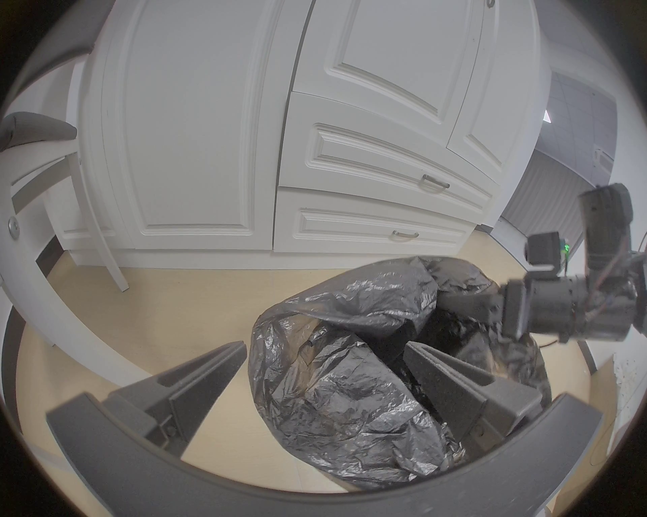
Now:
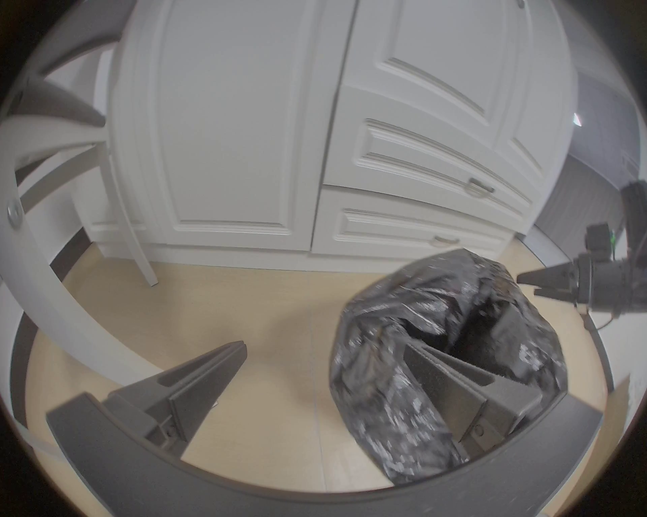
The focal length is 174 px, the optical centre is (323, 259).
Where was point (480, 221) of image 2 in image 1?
[438, 215]
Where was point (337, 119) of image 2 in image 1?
[289, 125]
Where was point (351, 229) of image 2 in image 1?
[310, 227]
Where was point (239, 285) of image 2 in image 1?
[206, 286]
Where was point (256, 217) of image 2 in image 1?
[218, 220]
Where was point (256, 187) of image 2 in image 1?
[216, 191]
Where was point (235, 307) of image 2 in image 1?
[203, 307]
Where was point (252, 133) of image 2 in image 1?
[211, 140]
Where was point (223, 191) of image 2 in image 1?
[185, 195]
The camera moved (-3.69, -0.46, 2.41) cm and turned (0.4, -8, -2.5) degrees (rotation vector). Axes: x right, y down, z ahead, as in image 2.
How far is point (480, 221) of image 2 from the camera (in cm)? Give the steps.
In image 1: (438, 215)
Lens distortion: too large to triangulate
Depth by eye ≈ 41.6 cm
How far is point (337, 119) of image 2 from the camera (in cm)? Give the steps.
In image 1: (289, 125)
Lens distortion: too large to triangulate
Depth by eye ≈ 24.3 cm
